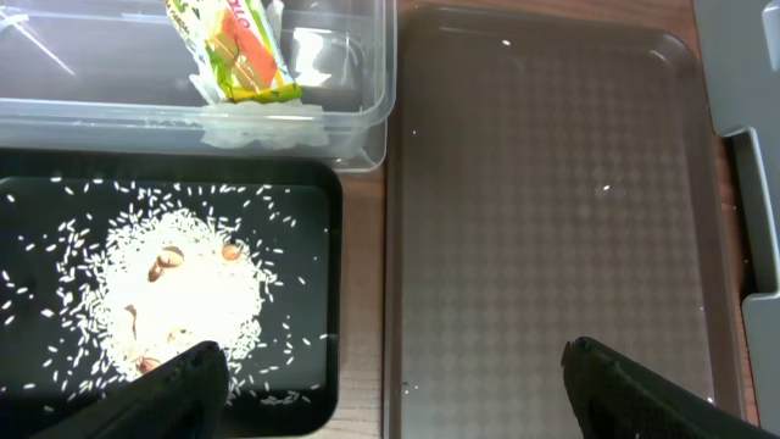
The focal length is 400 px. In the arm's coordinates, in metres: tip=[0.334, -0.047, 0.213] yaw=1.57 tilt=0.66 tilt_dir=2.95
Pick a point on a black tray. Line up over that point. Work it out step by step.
Black tray: at (44, 206)
Where the gripper would land: (349, 315)
Gap right in the picture ≈ -0.231 m
Gap up in the picture ≈ 0.077 m
Picture right, in the arm's axes = (cos(yaw), sin(yaw)) = (cos(1.57), sin(1.57)) = (0.001, 1.000)
Picture up, in the arm's axes = (-sin(yaw), cos(yaw)) = (-1.000, 0.001)
Move = gap right × picture right + gap up × picture up = -0.231 × (0.001, 1.000) + 0.077 × (-1.000, 0.001) = (-0.077, -0.231) m
Goal = tip + move = (0.334, -0.047) + (-0.077, -0.231) = (0.257, -0.278) m
Distance to move = √((-0.077)² + (-0.231)²) = 0.243 m
Lined up before the move (within 0.02 m)? 0.243 ≥ 0.02, so no
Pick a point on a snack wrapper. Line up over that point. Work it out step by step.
Snack wrapper: at (223, 26)
Where the gripper would land: (349, 315)
Gap right in the picture ≈ -0.090 m
Gap up in the picture ≈ 0.182 m
Picture right, in the arm's axes = (cos(yaw), sin(yaw)) = (cos(1.57), sin(1.57)) = (0.001, 1.000)
Picture up, in the arm's axes = (-sin(yaw), cos(yaw)) = (-1.000, 0.001)
Move = gap right × picture right + gap up × picture up = -0.090 × (0.001, 1.000) + 0.182 × (-1.000, 0.001) = (-0.182, -0.090) m
Goal = tip + move = (0.334, -0.047) + (-0.182, -0.090) = (0.152, -0.137) m
Distance to move = √((-0.182)² + (-0.090)²) = 0.203 m
Lined up before the move (within 0.02 m)? 0.203 ≥ 0.02, so no
